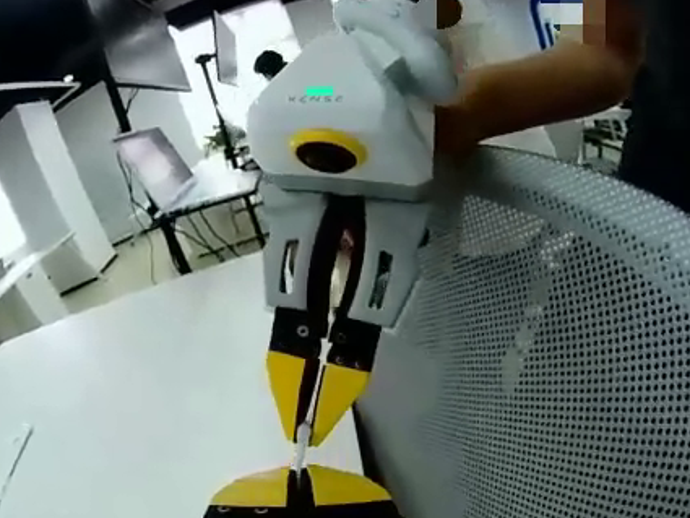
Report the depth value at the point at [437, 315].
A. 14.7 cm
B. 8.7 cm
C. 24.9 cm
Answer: C. 24.9 cm
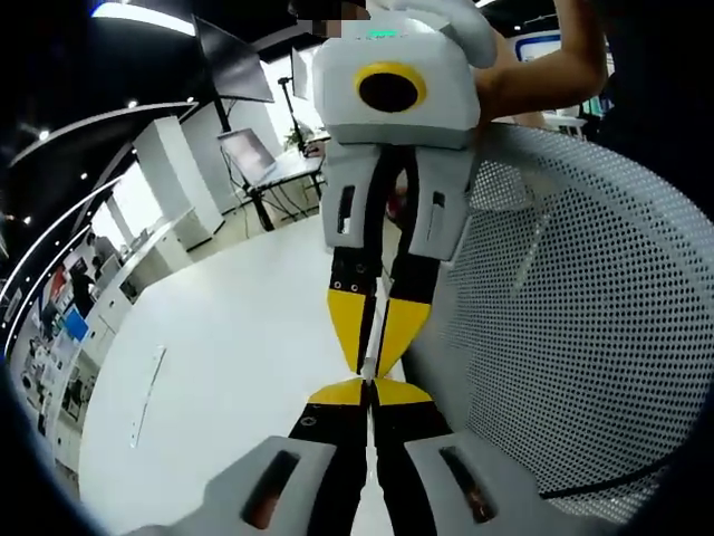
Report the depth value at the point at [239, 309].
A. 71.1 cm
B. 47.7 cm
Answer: B. 47.7 cm
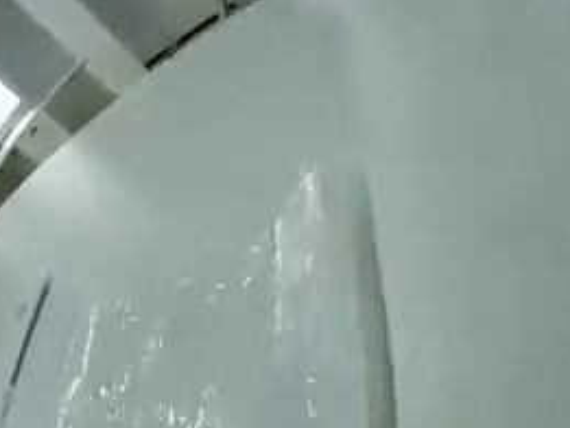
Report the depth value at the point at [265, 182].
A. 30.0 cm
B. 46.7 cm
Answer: A. 30.0 cm
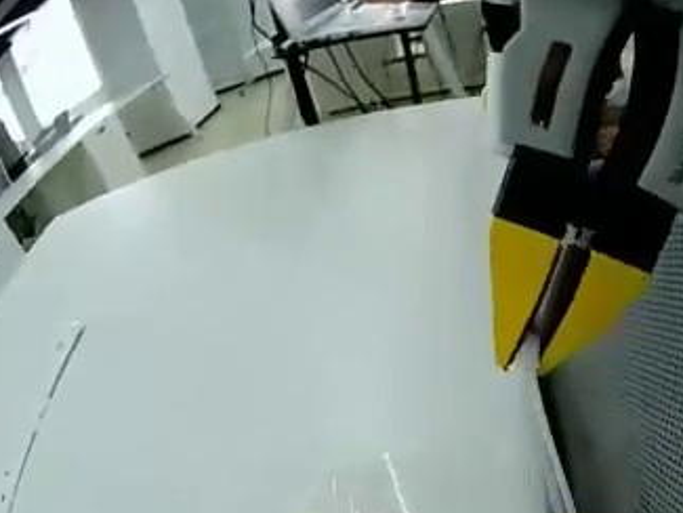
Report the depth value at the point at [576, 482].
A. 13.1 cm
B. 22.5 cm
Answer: B. 22.5 cm
